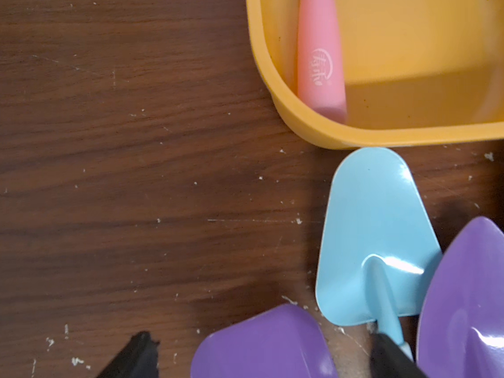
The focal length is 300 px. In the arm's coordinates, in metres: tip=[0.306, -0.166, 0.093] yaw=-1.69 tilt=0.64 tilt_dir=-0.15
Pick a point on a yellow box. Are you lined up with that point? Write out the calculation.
Yellow box: pixel (432, 131)
Spot straight below the gripper: (253, 274)
Error right in the image ~ 0.069 m
Error up in the image ~ 0.063 m
Image right, in the arm's axes = (cos(yaw), sin(yaw)) = (cos(-1.69), sin(-1.69)) = (-0.119, -0.993)
Image up, in the arm's axes = (-sin(yaw), cos(yaw)) = (0.993, -0.119)
Move = error right * image right + error up * image up = 0.069 * (-0.119, -0.993) + 0.063 * (0.993, -0.119) = (0.054, -0.076) m
Goal = tip + move = (0.306, -0.166) + (0.054, -0.076) = (0.360, -0.242) m
Length of the move = sqrt(0.054**2 + (-0.076)**2) = 0.093 m
Lined up (within 0.02 m)? 0.093 >= 0.02, so no
